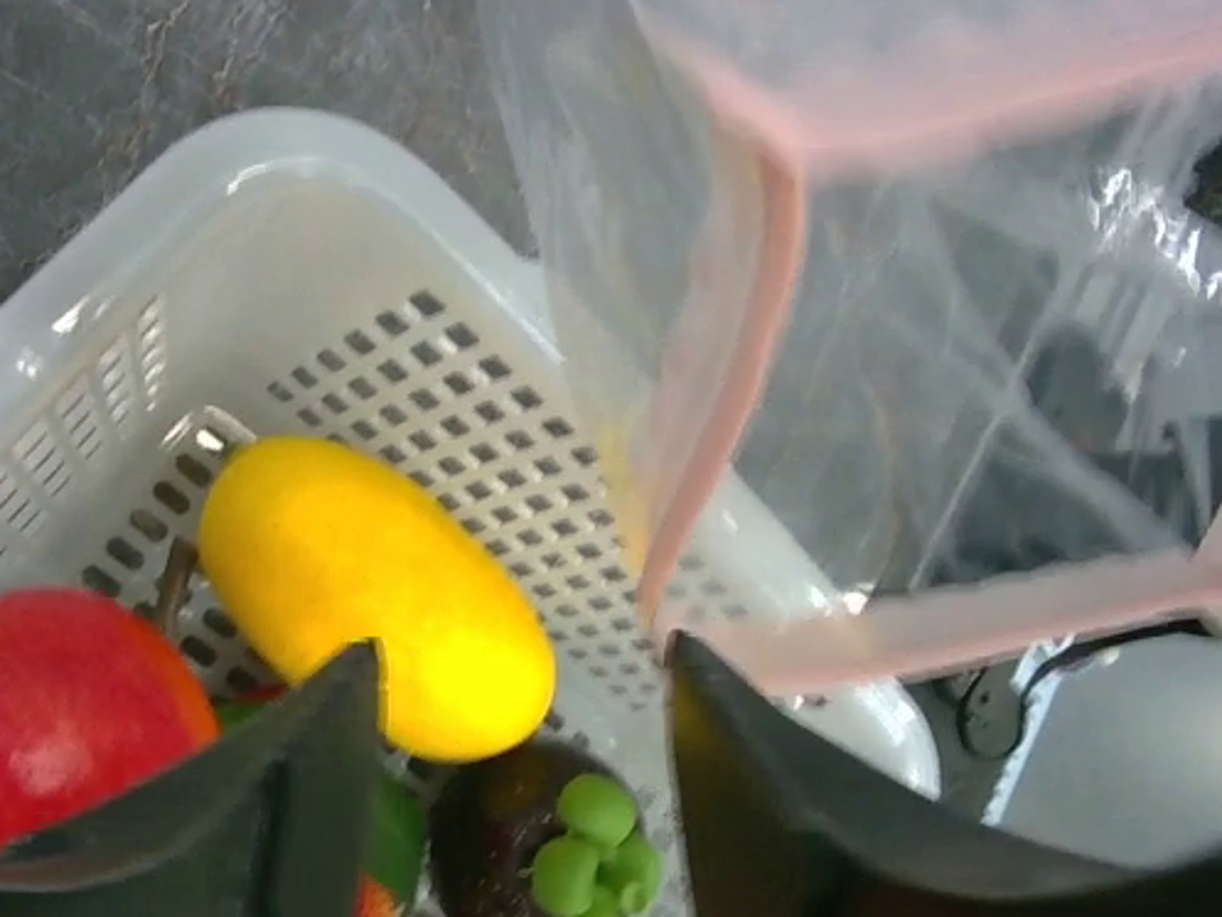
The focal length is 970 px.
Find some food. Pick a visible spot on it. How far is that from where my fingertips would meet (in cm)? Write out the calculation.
Where the fingertips would meet: at (521, 662), depth ≈ 14.9 cm
Food: at (330, 551), depth ≈ 21.5 cm
Forward = object depth − fingertip depth = 21.5 − 14.9 = 6.6 cm
Right of the fingertips ≈ -4.3 cm
Down from the fingertips ≈ -1.6 cm
Distance = √(forward² + right² + down²) = √(6.6² + (-4.3)² + (-1.6)²) = 8.0 cm
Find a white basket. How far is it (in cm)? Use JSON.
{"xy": [286, 279], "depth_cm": 20.1}
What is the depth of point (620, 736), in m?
0.33
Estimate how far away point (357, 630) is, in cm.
22.1
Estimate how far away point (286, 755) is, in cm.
9.6
